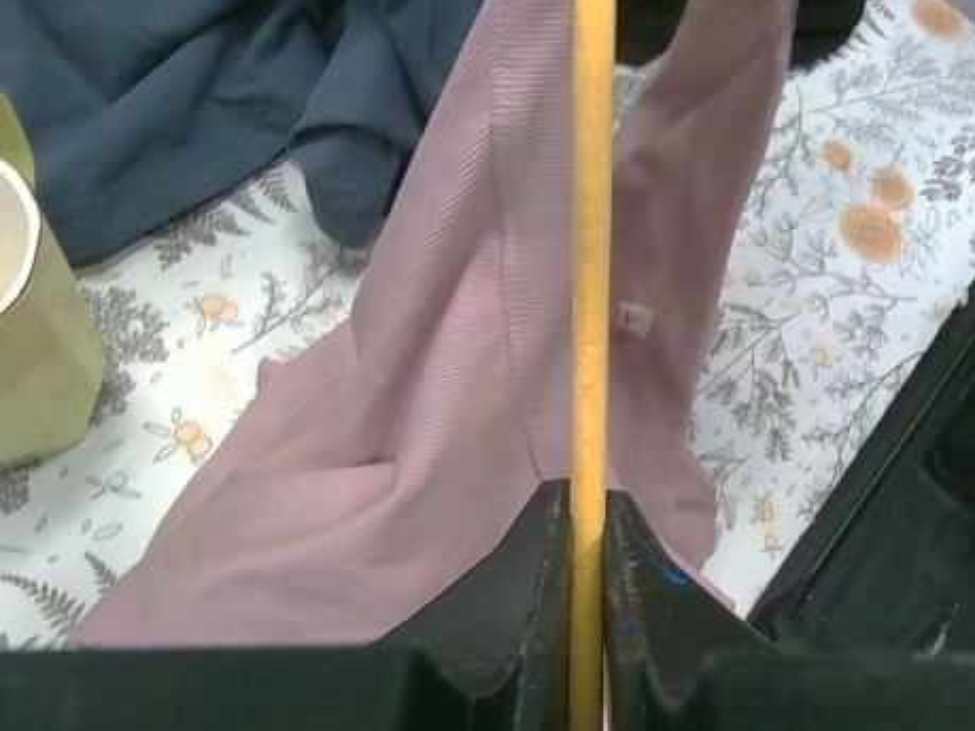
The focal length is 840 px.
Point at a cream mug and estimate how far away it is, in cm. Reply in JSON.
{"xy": [20, 355], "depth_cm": 25.1}
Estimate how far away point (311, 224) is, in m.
0.40
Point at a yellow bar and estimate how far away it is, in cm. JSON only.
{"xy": [591, 426], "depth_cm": 12.9}
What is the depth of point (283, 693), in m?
0.03
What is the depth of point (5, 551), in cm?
30.8
